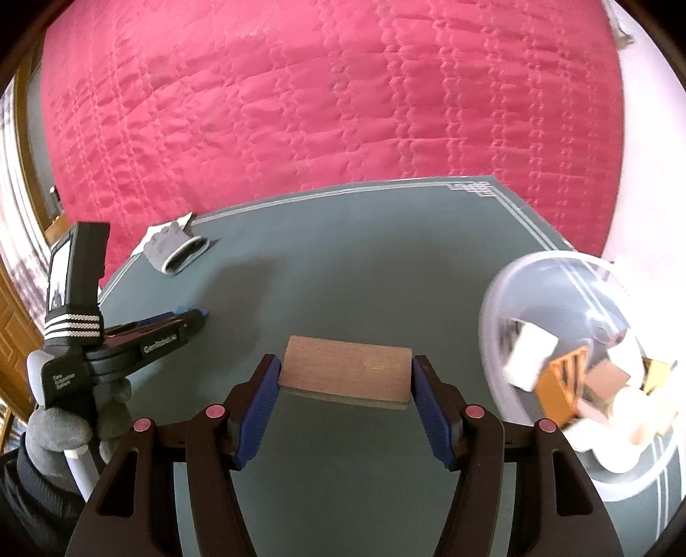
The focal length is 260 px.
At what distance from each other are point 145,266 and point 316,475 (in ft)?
1.510

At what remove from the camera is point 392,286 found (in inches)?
9.72

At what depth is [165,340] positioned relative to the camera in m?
0.148

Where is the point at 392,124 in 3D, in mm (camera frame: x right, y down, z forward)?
(90, -303, 410)

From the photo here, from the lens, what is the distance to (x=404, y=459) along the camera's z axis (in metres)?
0.130

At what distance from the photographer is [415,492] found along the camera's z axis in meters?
0.113

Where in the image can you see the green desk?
[343, 256]

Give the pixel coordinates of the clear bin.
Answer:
(497, 300)

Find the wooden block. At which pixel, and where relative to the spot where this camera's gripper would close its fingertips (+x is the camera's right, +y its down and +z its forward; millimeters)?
[346, 372], offset (0, 1, -14)

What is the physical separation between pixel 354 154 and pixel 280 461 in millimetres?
480

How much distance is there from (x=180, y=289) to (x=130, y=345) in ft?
0.684

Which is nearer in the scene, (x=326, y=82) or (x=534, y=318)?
(x=534, y=318)

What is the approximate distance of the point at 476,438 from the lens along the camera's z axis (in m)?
0.061

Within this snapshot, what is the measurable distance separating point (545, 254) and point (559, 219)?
0.474 metres

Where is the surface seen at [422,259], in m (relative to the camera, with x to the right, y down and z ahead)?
(0.084, -0.033, 0.272)

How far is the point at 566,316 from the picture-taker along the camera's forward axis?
0.572 ft

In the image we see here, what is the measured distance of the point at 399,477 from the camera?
12.3 cm

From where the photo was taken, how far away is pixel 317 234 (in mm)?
344

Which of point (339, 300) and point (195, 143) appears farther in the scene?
point (195, 143)

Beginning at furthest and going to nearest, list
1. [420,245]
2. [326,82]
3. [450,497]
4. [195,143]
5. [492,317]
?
[195,143] > [326,82] > [420,245] > [492,317] > [450,497]
